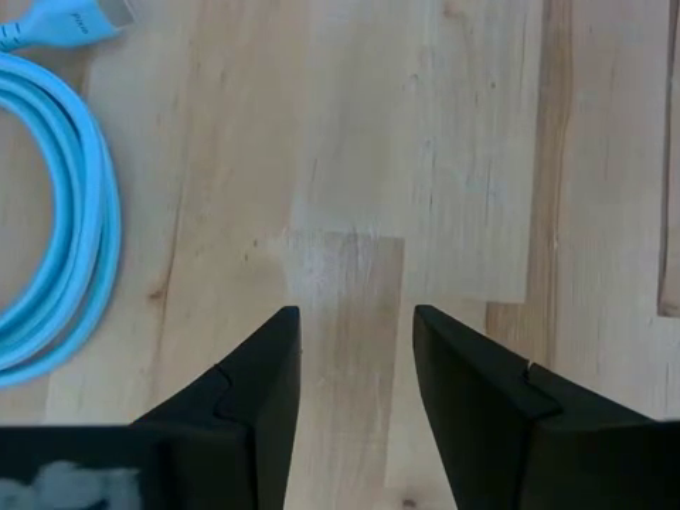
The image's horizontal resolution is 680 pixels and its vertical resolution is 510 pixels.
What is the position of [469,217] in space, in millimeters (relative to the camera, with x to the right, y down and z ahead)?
(46, -13, 165)

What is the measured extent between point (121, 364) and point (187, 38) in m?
0.130

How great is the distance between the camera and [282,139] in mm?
173

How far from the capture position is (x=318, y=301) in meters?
0.166

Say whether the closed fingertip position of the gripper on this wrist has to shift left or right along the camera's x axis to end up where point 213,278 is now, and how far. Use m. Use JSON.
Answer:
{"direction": "left", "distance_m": 0.054}

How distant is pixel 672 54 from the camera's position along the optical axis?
165 mm

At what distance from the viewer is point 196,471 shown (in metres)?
0.038

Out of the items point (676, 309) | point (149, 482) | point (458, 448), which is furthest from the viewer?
point (676, 309)

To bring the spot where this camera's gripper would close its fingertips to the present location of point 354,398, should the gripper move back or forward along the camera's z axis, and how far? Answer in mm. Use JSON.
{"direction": "forward", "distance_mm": 52}

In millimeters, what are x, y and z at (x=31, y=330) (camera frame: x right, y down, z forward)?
(-110, 27, 159)

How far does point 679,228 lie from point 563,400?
0.129 metres

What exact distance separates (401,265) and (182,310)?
0.083 m

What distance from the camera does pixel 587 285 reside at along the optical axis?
0.160m

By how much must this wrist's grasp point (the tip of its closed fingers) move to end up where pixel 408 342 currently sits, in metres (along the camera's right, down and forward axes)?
(0.017, 0.012, 0.053)

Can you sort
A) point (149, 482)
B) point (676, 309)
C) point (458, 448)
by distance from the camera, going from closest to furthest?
point (149, 482), point (458, 448), point (676, 309)

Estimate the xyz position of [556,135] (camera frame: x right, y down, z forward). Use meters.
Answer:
(0.077, -0.043, 0.165)

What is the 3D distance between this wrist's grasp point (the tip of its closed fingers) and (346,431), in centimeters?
6.7

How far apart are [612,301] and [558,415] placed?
0.116 meters

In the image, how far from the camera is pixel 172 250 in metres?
0.172

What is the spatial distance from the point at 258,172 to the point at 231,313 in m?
0.054

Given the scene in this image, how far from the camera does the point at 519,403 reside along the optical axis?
0.213 feet

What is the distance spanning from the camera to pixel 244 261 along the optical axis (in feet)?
0.556

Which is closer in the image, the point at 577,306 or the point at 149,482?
the point at 149,482

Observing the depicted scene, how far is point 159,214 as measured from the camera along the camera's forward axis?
174 mm

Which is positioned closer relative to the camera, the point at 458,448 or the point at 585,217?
the point at 458,448

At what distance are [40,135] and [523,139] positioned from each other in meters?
0.179

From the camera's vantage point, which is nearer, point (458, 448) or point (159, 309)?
point (458, 448)
